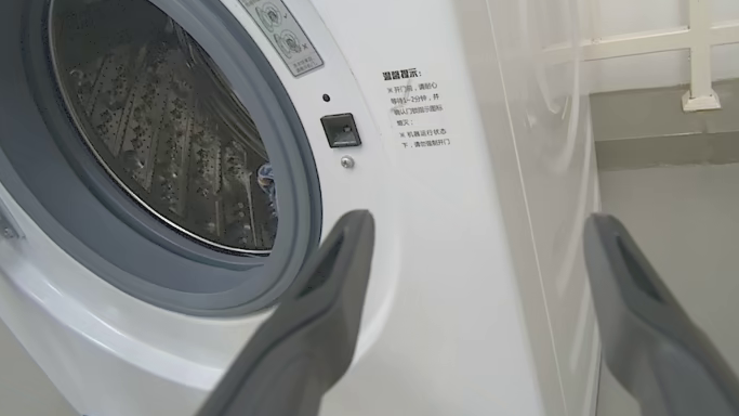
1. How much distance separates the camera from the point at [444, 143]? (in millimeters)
279 mm
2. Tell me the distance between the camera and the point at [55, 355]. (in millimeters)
630 mm
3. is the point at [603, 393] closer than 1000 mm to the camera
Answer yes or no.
yes
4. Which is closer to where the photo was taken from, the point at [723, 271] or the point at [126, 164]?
the point at [126, 164]
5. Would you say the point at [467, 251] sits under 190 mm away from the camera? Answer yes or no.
no
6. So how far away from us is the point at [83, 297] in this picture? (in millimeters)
564 mm
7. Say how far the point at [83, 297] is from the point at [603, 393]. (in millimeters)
553 mm
